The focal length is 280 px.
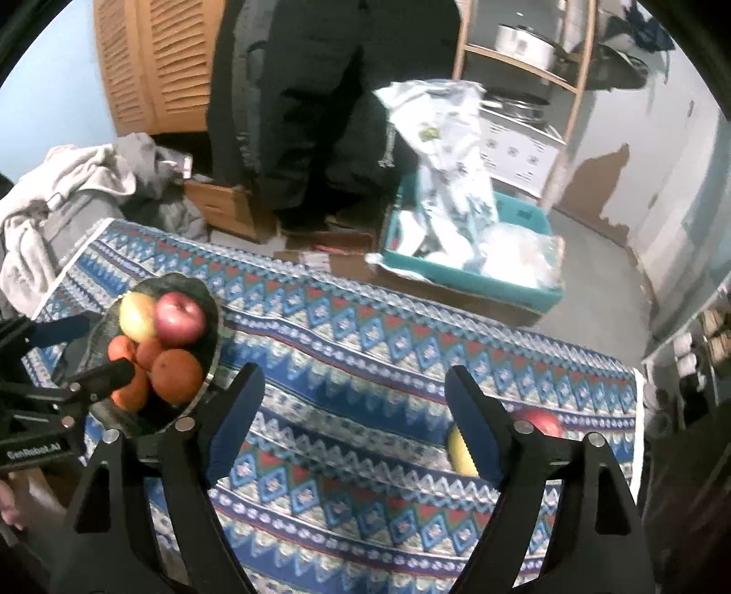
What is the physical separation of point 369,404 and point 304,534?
0.165 m

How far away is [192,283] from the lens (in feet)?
1.109

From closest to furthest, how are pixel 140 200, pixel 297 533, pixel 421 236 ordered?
pixel 297 533, pixel 421 236, pixel 140 200

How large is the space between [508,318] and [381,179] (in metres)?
0.370

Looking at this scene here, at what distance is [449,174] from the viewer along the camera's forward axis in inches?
17.00

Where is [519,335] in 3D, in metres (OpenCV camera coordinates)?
(0.223, 0.053, 0.331)

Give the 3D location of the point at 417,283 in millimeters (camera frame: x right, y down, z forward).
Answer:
(110, -21, 479)

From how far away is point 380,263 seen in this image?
1.603 feet

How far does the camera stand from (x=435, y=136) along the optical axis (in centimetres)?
39.0

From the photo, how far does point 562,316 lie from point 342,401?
3.096 ft

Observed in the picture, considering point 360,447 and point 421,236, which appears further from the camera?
point 421,236

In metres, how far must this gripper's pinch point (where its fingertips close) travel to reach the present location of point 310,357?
0.196

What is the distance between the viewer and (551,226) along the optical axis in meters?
1.146

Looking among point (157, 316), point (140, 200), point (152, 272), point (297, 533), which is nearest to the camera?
point (297, 533)

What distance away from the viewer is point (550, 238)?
374 mm

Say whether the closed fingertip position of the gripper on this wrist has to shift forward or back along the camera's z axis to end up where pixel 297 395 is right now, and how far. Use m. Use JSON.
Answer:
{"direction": "forward", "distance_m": 0.160}

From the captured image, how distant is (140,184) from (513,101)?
1.064m

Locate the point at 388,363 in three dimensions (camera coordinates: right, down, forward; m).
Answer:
(0.041, 0.081, 0.328)

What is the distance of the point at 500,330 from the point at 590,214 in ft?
4.916

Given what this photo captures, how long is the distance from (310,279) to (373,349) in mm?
123

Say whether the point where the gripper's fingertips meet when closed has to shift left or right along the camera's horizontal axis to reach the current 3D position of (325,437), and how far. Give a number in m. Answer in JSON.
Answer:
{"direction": "left", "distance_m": 0.031}

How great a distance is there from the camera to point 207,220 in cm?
92.5

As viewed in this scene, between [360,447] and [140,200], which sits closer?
[360,447]

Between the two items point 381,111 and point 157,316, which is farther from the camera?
point 381,111

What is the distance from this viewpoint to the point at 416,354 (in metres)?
0.332

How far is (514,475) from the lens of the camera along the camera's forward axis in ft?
0.172

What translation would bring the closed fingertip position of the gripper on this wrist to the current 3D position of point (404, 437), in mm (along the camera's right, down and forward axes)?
(55, 120, 152)
